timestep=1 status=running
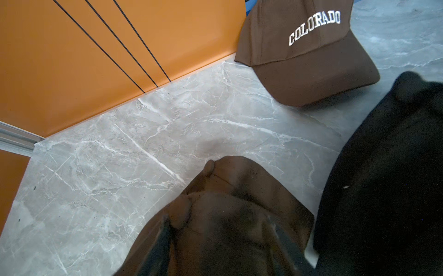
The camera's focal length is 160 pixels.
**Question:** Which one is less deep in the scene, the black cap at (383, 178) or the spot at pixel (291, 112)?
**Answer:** The black cap at (383, 178) sits closer.

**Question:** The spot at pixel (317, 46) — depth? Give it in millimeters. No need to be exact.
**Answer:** It's roughly 229 mm from the lens.

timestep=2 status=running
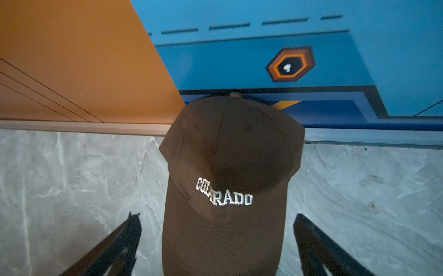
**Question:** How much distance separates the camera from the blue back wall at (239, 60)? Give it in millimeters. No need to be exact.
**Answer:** Somewhere near 160 mm.

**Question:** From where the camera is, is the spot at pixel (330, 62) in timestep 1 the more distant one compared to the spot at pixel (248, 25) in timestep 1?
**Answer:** No.

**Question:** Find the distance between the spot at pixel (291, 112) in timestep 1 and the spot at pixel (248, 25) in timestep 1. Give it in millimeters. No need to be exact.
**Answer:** That's roughly 175 mm.

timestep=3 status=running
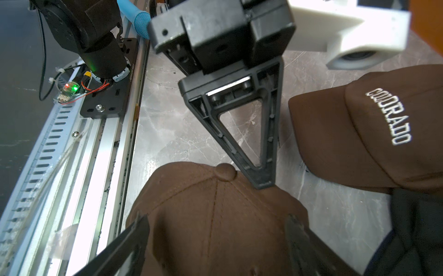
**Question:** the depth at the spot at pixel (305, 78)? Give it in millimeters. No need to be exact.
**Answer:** Its depth is about 328 mm.

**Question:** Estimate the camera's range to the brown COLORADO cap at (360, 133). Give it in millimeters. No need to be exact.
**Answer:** The brown COLORADO cap at (360, 133) sits about 214 mm away.

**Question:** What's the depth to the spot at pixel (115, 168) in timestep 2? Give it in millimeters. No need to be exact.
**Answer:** Its depth is about 264 mm.

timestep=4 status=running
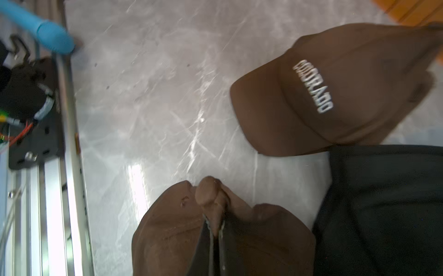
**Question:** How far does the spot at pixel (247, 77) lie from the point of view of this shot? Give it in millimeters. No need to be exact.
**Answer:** The camera is 269 mm from the spot at pixel (247, 77).

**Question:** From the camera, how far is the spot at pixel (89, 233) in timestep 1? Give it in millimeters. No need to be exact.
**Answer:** I'd say 250 mm.

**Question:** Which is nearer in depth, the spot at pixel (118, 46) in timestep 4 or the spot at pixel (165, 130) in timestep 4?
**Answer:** The spot at pixel (165, 130) in timestep 4 is nearer the lens.

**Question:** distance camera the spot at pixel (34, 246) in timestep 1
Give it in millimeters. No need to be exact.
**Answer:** Close to 267 mm.

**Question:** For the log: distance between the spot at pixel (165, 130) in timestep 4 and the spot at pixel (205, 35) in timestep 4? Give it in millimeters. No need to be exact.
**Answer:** Best guess: 217 mm.

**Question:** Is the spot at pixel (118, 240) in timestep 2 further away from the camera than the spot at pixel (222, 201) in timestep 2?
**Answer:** No.

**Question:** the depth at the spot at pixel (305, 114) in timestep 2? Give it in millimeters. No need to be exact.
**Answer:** I'd say 234 mm.

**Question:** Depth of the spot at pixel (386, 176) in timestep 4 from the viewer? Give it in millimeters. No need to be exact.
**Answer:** Roughly 168 mm.

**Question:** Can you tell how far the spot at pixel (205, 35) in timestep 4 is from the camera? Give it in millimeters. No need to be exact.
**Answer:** Somewhere near 336 mm.

